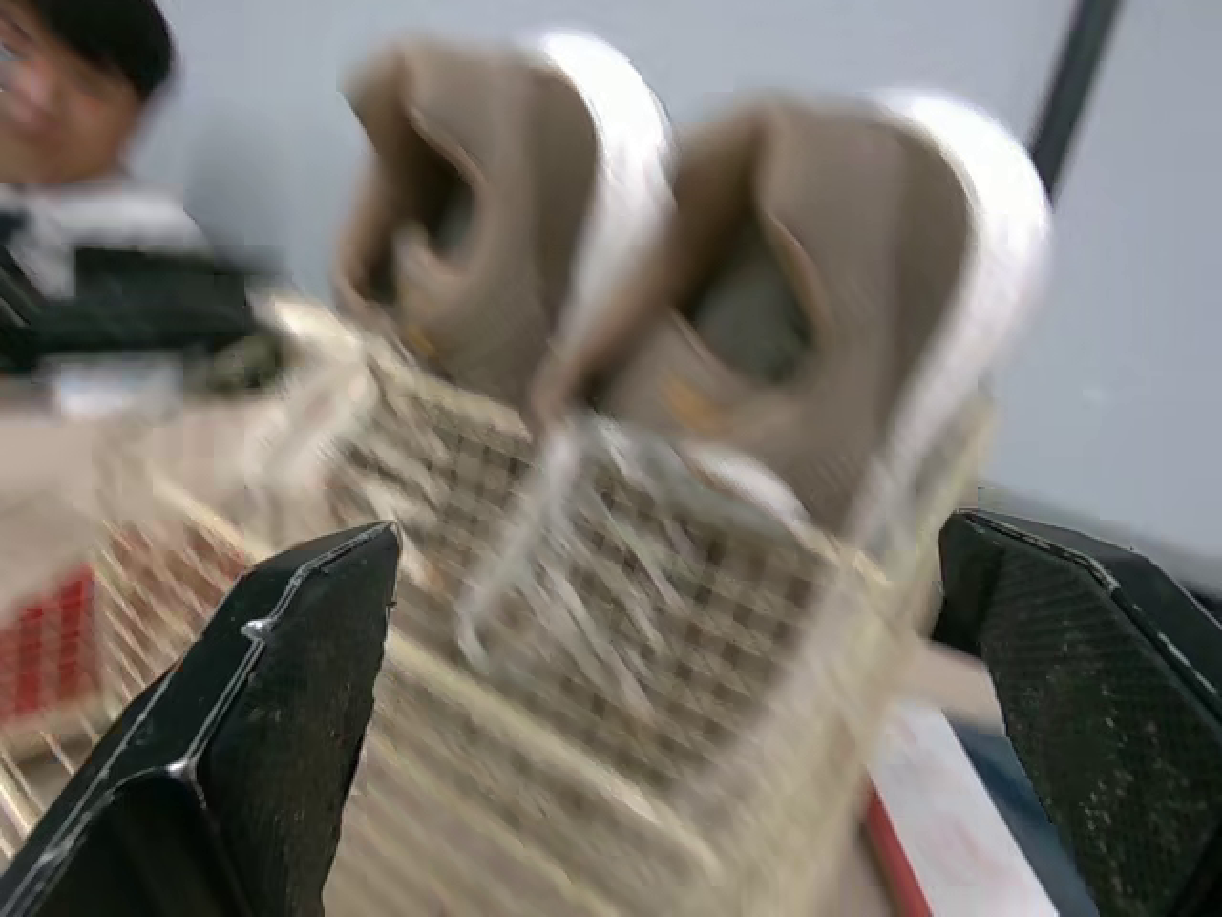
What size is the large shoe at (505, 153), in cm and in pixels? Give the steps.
True span ≈ 10.9 cm
Edge pixels: (390, 315), (588, 39)
Span in the image = √((588 − 390)² + (315 − 39)²) = 340 px
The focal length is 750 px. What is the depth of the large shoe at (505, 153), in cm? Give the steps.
Depth = focal length × true span ÷ span in the image = 750 × 10.9 ÷ 340 = 24.0 cm
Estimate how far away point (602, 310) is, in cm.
21.7
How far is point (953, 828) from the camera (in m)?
0.34
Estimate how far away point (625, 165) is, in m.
0.21
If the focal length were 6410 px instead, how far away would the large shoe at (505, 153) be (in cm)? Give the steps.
Depth = focal length × true span ÷ span in the image = 6410 × 10.9 ÷ 340 = 205.5 cm
